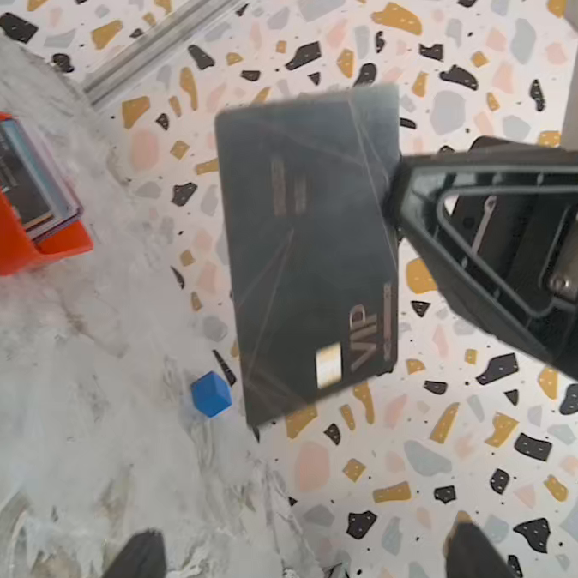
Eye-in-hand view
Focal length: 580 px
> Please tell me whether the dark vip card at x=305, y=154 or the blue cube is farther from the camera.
the blue cube
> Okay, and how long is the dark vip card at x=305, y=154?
79 mm
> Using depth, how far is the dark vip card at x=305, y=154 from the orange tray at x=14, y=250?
352 mm
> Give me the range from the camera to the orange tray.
428 mm
